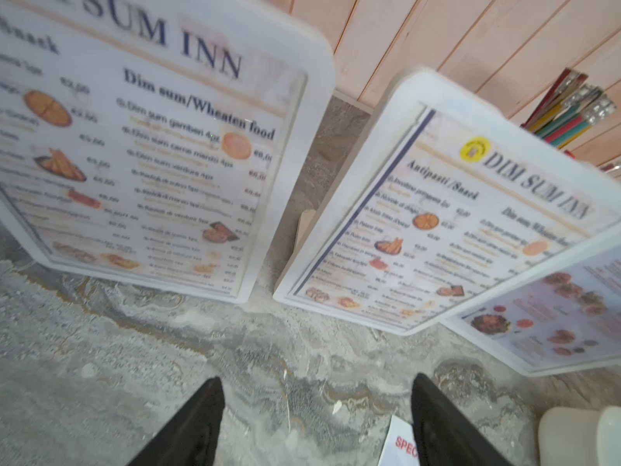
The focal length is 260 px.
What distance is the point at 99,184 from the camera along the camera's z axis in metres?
0.144

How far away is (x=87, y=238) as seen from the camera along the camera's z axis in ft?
0.602

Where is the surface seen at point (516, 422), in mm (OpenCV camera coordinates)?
(255, 220, 311)

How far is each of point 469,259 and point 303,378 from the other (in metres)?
0.181

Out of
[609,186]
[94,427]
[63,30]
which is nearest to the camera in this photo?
[63,30]

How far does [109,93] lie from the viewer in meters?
0.107

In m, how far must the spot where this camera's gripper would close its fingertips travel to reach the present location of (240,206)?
0.098

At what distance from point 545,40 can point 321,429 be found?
476mm

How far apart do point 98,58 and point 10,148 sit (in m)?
0.076

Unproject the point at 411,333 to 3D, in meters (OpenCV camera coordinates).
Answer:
(0.113, 0.105, 0.286)

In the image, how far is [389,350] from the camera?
288 mm

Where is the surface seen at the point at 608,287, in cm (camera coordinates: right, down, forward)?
(25.4, 4.3, 21.3)

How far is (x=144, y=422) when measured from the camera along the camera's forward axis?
0.678 ft

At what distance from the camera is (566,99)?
0.233m

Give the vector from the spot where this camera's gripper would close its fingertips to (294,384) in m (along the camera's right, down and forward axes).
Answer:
(-0.018, 0.084, 0.154)

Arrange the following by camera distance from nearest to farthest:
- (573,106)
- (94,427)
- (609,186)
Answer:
(609,186)
(94,427)
(573,106)

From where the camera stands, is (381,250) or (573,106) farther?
(573,106)

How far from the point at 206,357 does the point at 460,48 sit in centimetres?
43.9

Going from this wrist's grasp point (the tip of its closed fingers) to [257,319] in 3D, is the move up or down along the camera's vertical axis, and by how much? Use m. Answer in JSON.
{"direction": "down", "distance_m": 0.028}

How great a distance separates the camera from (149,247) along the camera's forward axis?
0.188m

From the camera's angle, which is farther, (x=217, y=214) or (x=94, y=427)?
(x=94, y=427)

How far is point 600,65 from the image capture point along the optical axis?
317mm

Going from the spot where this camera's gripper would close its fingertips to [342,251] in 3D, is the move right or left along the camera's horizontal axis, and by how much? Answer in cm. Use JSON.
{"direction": "right", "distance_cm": 2.2}

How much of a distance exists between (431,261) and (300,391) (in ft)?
0.549

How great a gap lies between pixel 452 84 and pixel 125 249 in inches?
8.69

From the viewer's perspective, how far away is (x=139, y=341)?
0.728 feet

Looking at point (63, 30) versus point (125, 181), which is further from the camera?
point (125, 181)
